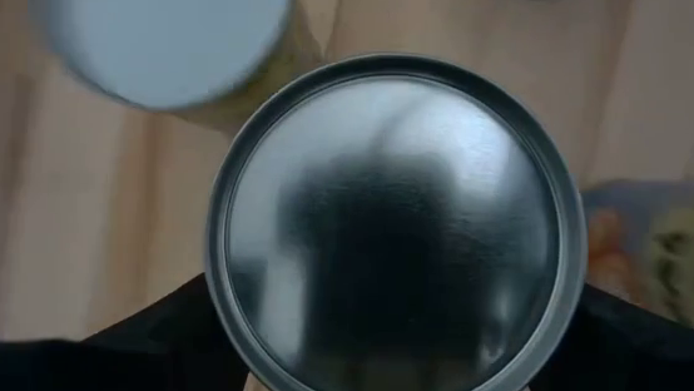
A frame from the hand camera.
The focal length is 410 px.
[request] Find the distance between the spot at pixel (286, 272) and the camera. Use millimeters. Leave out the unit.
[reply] 71
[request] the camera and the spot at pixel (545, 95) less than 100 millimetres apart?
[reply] No
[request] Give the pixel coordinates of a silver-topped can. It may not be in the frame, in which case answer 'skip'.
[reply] (393, 228)
